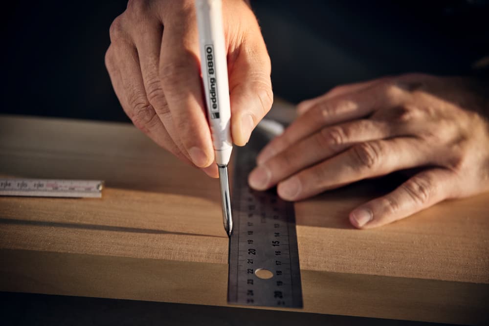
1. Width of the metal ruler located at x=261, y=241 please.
0.04 m.
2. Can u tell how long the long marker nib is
0.04 m.
